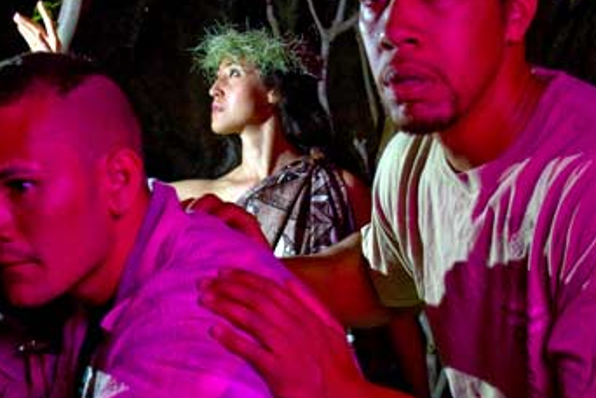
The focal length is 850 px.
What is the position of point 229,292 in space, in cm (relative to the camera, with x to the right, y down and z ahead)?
(-13, 17, 154)

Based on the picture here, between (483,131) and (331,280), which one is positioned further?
(331,280)

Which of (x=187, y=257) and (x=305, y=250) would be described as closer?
(x=187, y=257)

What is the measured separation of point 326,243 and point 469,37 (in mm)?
3379

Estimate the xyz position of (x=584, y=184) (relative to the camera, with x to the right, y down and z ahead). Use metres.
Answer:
(0.63, -0.03, 1.94)

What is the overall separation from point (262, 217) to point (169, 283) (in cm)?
409

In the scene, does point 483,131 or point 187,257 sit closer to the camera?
point 187,257

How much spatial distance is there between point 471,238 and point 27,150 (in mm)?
1171

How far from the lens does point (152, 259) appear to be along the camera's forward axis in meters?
1.76

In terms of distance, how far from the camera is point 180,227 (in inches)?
72.0

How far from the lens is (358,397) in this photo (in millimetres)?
1571

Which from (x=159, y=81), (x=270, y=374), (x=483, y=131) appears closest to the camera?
(x=270, y=374)

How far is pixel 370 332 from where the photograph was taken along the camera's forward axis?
6944mm

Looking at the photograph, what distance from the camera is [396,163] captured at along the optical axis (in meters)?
2.78

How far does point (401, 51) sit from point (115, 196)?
819 millimetres

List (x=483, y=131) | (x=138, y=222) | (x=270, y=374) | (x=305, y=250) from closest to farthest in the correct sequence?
1. (x=270, y=374)
2. (x=138, y=222)
3. (x=483, y=131)
4. (x=305, y=250)

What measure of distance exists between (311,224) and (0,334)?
139 inches

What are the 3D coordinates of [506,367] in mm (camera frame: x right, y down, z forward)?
(534, 434, 2237)

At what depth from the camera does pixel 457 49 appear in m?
2.18

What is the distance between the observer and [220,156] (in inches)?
297

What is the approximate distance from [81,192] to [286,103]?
4.18 metres

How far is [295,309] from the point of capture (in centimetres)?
156

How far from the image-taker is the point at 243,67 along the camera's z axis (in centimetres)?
585
